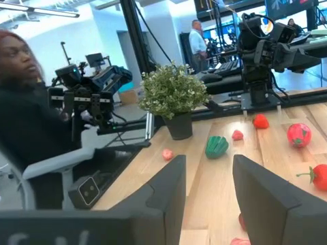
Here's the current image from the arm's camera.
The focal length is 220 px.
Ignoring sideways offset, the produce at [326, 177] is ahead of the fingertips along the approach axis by 18.4 cm.
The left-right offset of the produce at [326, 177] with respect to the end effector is 19.2 cm right.
